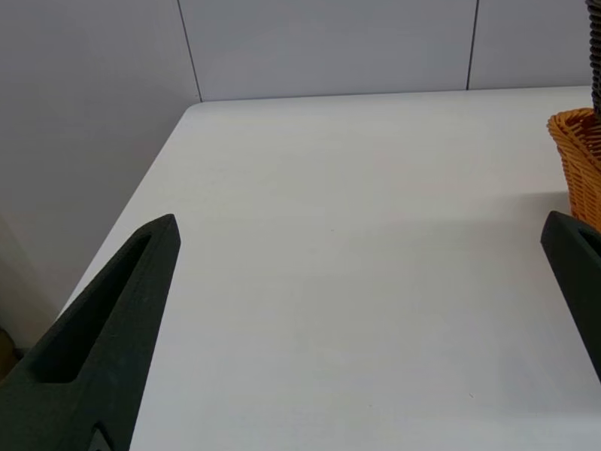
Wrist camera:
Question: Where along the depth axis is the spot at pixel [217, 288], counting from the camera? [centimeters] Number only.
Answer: 42.0

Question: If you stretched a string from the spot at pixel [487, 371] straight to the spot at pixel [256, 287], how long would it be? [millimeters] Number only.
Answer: 195

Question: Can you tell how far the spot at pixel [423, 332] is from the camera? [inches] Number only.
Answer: 14.3

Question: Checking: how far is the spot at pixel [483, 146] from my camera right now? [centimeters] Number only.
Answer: 57.1

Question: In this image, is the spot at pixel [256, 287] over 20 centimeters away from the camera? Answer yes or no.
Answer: yes

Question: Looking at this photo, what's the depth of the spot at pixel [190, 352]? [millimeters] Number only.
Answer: 368

